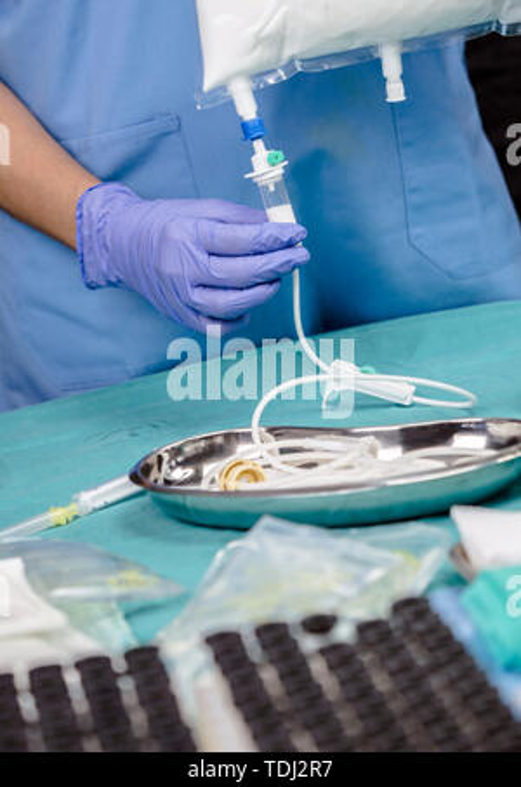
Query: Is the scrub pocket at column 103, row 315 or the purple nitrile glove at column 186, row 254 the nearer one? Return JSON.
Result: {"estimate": "purple nitrile glove"}
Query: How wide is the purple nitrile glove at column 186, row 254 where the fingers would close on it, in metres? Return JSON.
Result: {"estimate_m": 0.09}
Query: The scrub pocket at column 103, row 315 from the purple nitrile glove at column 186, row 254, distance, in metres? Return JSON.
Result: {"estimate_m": 0.23}
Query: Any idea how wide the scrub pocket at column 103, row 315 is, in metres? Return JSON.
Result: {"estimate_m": 0.15}
